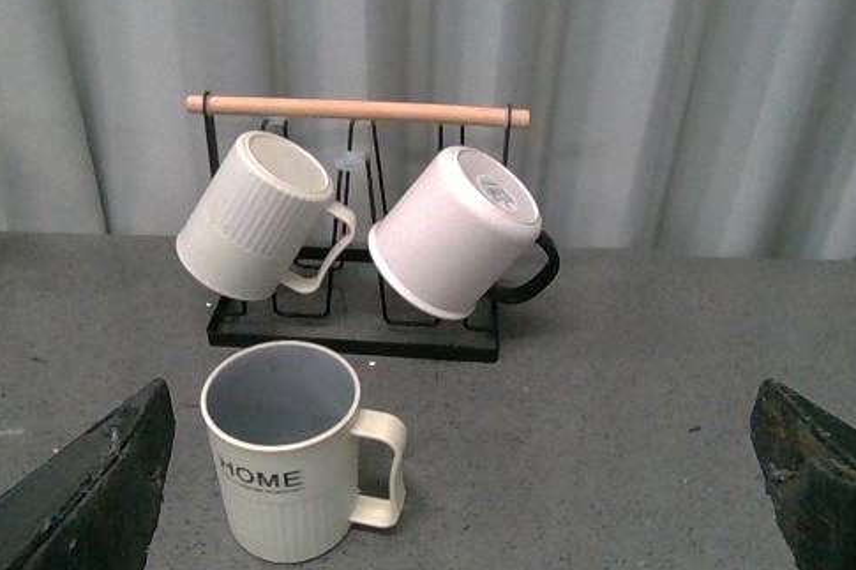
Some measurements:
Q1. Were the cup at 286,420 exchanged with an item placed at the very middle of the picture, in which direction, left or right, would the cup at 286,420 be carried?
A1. Right.

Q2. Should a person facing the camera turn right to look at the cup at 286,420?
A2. Yes.

